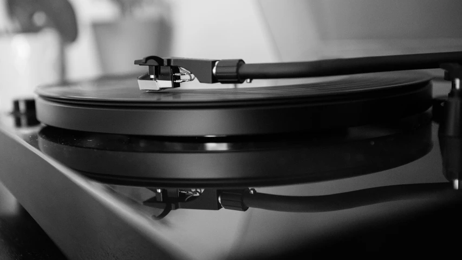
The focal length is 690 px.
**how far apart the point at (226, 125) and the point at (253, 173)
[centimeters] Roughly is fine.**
Roughly 5 centimetres.

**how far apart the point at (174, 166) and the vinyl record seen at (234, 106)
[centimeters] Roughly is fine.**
Roughly 6 centimetres.

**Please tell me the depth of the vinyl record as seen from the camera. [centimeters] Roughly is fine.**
Roughly 50 centimetres.

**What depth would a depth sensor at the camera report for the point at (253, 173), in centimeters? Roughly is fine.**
Roughly 47 centimetres.

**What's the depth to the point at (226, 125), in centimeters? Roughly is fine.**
Roughly 50 centimetres.

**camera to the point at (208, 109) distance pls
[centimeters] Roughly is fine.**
Roughly 49 centimetres.

